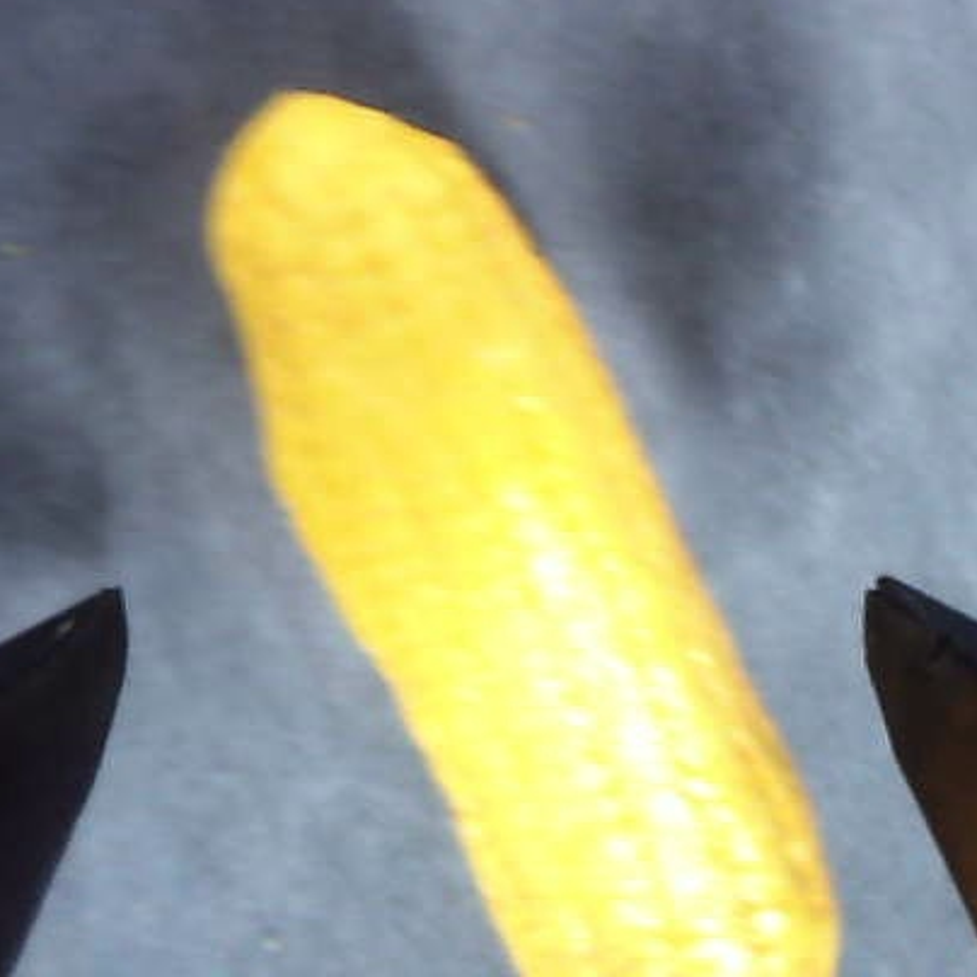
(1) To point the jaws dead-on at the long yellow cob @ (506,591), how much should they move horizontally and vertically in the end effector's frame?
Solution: 0.1 centimetres to the right; 0.7 centimetres up
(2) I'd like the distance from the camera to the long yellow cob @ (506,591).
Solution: about 12.5 centimetres
